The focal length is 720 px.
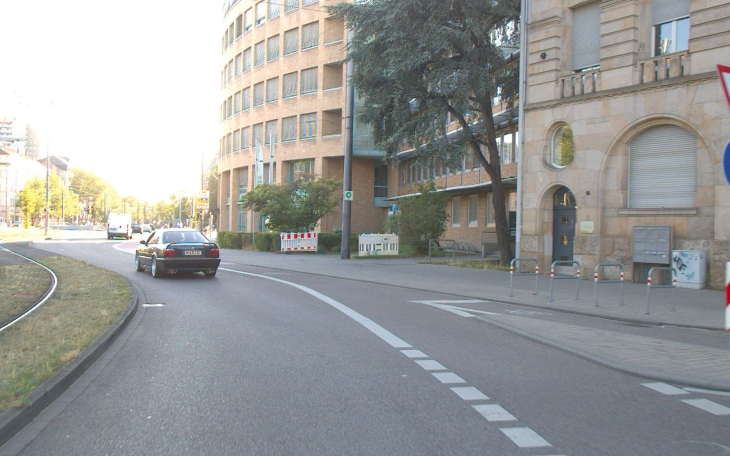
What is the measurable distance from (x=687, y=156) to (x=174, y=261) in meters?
14.6

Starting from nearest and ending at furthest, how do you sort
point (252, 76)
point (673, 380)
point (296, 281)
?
point (673, 380)
point (296, 281)
point (252, 76)

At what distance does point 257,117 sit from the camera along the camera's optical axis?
65508 millimetres

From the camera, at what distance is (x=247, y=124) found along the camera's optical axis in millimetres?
67328

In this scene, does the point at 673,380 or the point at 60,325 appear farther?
the point at 60,325

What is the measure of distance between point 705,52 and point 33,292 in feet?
58.1

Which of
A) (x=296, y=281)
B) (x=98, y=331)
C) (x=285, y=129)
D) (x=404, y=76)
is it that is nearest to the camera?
(x=98, y=331)

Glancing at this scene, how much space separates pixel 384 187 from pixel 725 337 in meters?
54.7

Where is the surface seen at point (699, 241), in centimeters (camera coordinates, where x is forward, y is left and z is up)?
(1982, -911, -34)

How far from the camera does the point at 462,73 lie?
85.8ft

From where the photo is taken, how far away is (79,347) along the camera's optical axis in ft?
26.6

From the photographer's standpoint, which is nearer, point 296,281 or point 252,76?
point 296,281

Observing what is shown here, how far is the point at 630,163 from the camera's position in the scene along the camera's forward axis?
866 inches

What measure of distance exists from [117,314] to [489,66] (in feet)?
63.5

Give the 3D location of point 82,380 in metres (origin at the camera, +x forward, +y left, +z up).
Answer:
(7.09, 2.79, -1.43)

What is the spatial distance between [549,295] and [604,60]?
29.8 ft

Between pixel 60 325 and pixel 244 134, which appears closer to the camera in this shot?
pixel 60 325

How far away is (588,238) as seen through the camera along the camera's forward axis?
74.3 ft

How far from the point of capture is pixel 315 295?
15932 millimetres

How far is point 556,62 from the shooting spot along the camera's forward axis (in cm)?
2392

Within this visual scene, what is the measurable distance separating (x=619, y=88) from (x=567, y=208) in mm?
4241

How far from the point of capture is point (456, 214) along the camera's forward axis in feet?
151

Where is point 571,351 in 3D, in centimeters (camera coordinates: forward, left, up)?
(873, -248, -142)
